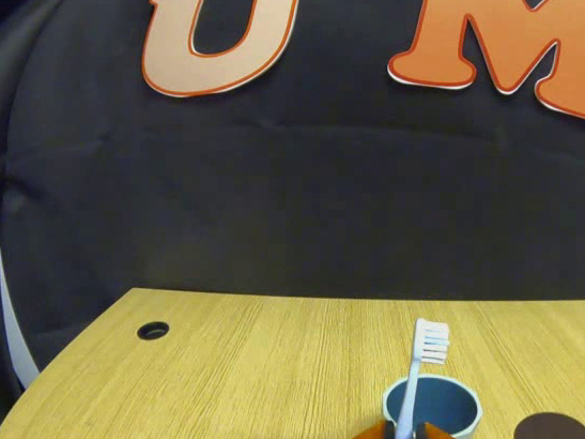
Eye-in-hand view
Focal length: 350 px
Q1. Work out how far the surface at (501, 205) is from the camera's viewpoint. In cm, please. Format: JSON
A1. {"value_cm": 48.1}

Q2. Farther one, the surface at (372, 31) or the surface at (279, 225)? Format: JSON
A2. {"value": "surface at (279, 225)"}

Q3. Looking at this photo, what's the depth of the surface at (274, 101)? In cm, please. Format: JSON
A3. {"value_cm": 48.9}

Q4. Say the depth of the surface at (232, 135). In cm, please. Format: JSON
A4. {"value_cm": 52.1}

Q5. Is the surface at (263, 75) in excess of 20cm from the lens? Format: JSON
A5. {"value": true}

